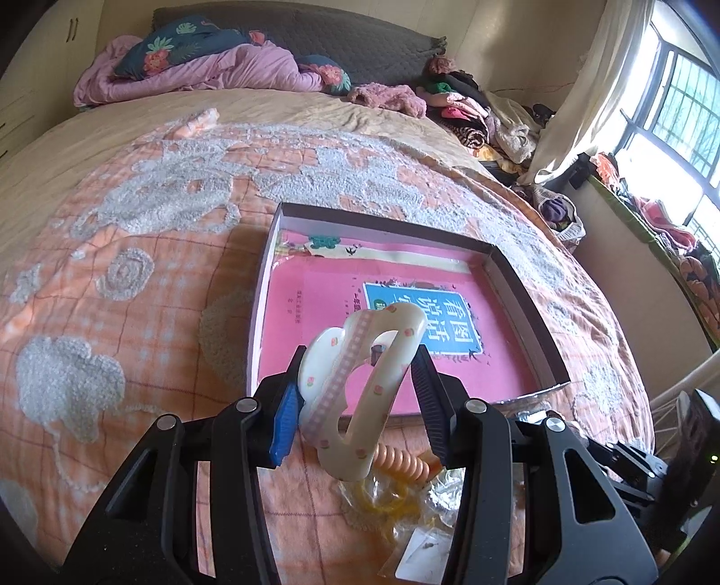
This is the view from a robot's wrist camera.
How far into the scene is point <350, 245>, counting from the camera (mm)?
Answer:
Point <350, 245> sits about 323 millimeters away.
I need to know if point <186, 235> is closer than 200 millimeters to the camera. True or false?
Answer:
False
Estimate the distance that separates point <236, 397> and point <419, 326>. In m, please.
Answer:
~0.141 meters
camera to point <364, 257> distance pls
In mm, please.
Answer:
316 millimeters.
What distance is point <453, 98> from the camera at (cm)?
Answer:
About 126.8 centimeters from the camera.
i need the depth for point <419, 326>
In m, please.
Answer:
Close to 0.112 meters.
